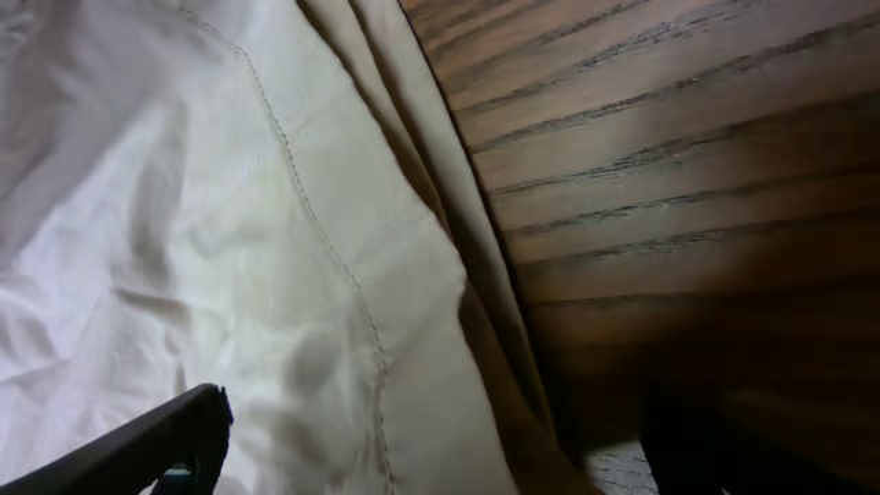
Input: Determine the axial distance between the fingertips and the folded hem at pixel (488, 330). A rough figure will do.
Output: roughly 2 centimetres
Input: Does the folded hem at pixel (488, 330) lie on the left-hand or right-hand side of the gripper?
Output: right
